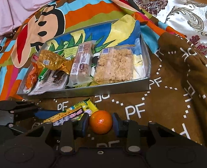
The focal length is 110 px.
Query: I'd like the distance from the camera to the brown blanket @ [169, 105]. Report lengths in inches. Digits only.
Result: 6.1
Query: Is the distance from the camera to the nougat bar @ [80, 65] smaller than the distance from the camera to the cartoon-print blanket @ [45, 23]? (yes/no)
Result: yes
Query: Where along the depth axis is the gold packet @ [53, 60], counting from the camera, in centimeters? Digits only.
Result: 24.1
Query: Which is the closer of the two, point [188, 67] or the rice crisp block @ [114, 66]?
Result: point [188, 67]
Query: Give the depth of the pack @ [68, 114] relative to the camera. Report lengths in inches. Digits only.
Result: 7.8
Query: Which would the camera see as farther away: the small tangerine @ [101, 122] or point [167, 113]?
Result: point [167, 113]
